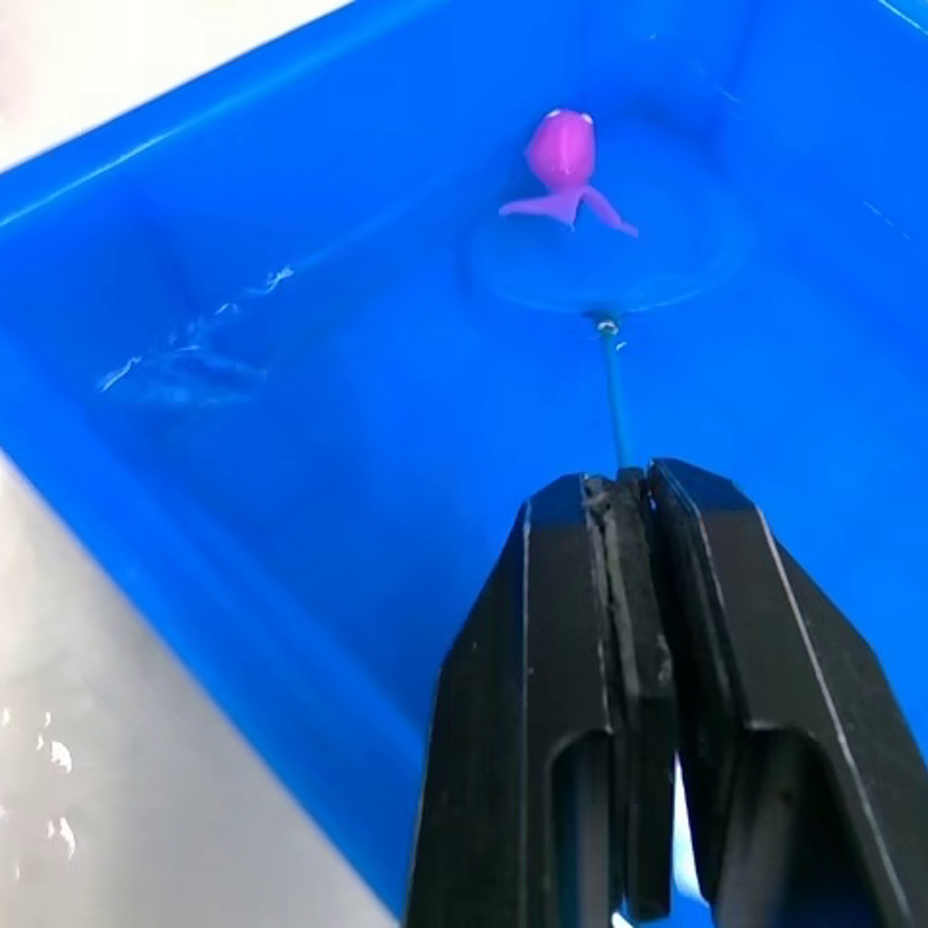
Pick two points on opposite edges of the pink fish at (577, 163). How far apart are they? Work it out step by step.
True span ≈ 2.6 cm
Edges: (568, 222), (585, 115)
Span in the image = sqrt((585 - 568)^2 + (222 - 115)^2) = 108 px
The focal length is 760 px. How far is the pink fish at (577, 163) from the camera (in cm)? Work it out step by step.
Distance = focal length * true span / span in the image = 760 * 2.6 / 108 = 18.3 cm
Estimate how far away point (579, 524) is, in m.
0.07
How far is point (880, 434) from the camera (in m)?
0.19
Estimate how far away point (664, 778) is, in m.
0.06
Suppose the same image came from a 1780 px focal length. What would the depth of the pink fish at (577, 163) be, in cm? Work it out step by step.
Distance = focal length * true span / span in the image = 1780 * 2.6 / 108 = 42.9 cm
